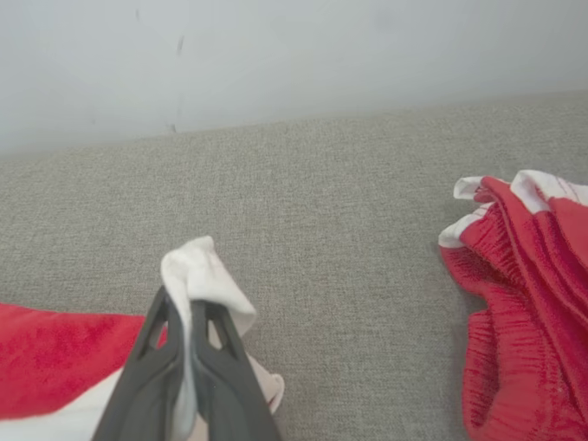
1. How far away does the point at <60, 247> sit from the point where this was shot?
22.2 centimetres
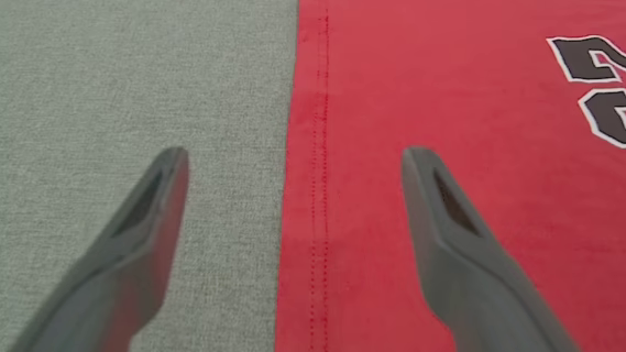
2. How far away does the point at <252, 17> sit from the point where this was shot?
30.9 centimetres
